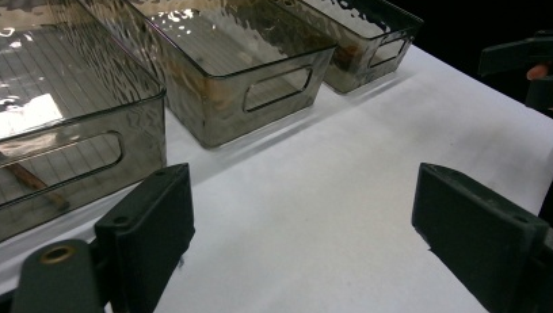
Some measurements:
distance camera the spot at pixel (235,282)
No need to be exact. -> 8 inches
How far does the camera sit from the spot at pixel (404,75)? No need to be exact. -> 18 inches
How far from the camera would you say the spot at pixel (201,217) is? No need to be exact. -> 9 inches
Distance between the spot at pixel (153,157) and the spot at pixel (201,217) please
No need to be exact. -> 2 inches
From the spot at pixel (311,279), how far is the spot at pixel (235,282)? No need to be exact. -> 2 inches
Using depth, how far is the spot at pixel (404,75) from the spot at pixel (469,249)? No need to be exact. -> 17 inches
